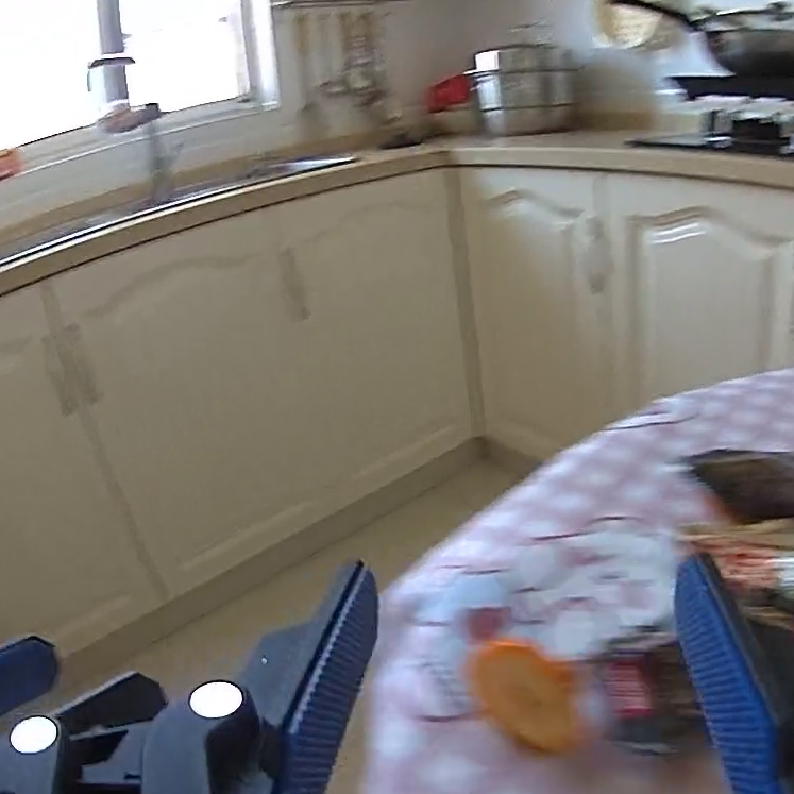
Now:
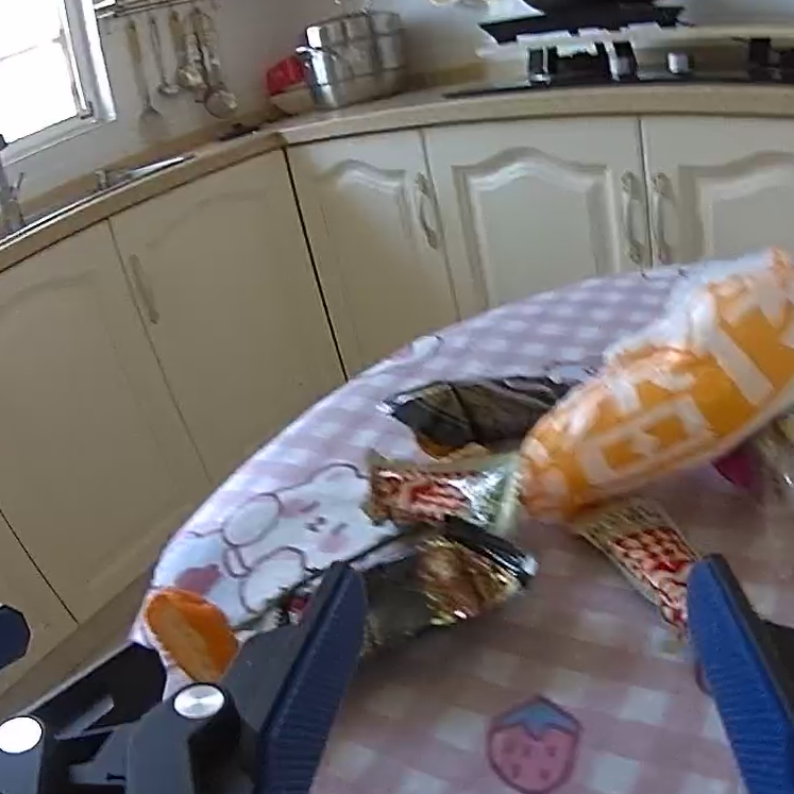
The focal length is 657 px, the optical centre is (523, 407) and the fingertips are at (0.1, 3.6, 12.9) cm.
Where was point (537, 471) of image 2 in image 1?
out of view
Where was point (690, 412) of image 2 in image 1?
out of view
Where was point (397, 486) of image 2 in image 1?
[710, 551]
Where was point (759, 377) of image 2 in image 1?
out of view
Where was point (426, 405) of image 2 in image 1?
[721, 472]
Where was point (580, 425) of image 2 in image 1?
out of view
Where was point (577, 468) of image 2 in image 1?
out of view
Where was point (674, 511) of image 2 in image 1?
out of view
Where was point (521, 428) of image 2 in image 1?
out of view
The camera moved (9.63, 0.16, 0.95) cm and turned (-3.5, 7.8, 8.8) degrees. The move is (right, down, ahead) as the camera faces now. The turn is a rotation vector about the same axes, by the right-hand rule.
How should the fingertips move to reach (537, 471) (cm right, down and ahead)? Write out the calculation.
Match in image 1: out of view, so can't triangulate
Depth ≈ 22.5 cm
Right of the camera = (x − centre x) × depth ÷ focal length = (537 − 523) × 22.5 ÷ 657 = 0.5 cm
Down from the camera = (y − centre y) × depth ÷ focal length = (471 − 407) × 22.5 ÷ 657 = 2.2 cm
Offset = (right, down, depth) − fingertips = (0.5, 2.2, 22.5) − (0.1, 3.6, 12.9) = (0.4, -1.4, 9.6) cm
If I closed now, would that point be between the fingertips? no
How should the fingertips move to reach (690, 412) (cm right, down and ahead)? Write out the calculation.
Match in image 1: out of view, so can't triangulate
Depth ≈ 20.7 cm
Right of the camera = (x − centre x) × depth ÷ focal length = (690 − 523) × 20.7 ÷ 657 = 5.3 cm
Down from the camera = (y − centre y) × depth ÷ focal length = (412 − 407) × 20.7 ÷ 657 = 0.2 cm
Offset = (right, down, depth) − fingertips = (5.3, 0.2, 20.7) − (0.1, 3.6, 12.9) = (5.2, -3.4, 7.8) cm
If I closed now, would that point be between the fingertips? no
